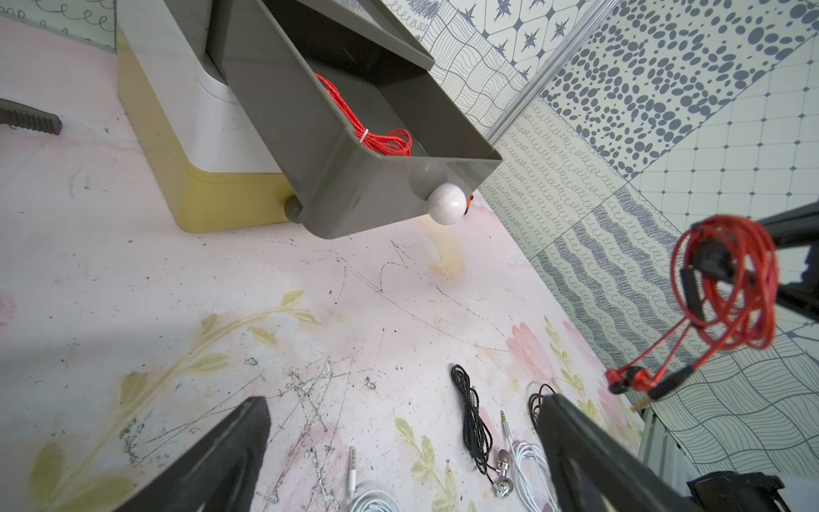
To bring the yellow bottom tray at (214,201) to the white knob, should the robot move it toward the left or the right side of the image?
right
Would a 9.7 cm advance along the gripper axis move the fingertips beyond the level of the yellow bottom tray at (214,201)? Return a boolean.
false
